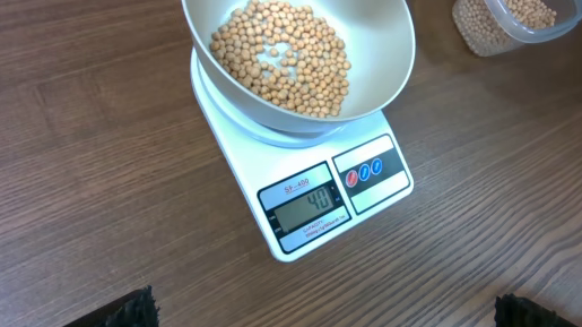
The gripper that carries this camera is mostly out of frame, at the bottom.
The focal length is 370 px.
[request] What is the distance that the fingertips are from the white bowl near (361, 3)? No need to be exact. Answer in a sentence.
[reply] Right now, the white bowl near (361, 3) is 28 centimetres from the gripper tips.
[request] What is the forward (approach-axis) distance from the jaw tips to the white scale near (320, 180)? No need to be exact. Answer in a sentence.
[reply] Ignoring sideways offset, the white scale near (320, 180) is ahead of the fingertips along the approach axis by 21 centimetres.
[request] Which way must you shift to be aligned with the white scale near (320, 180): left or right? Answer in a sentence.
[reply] With the gripper as reference, the white scale near (320, 180) sits to the left.
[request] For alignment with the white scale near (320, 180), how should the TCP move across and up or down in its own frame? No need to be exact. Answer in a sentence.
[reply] Aligning the claw with the white scale near (320, 180) in the gripper frame takes 1 centimetre left and 6 centimetres down.
